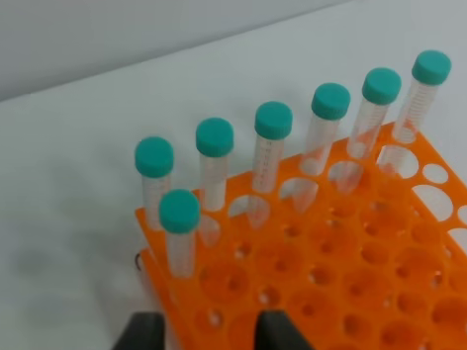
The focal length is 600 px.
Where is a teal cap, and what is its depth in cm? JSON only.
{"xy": [431, 66], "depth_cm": 36.0}
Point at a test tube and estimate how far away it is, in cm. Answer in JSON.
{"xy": [154, 152], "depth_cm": 31.6}
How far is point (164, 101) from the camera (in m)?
0.51
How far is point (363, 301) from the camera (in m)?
0.35
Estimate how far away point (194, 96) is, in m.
0.51
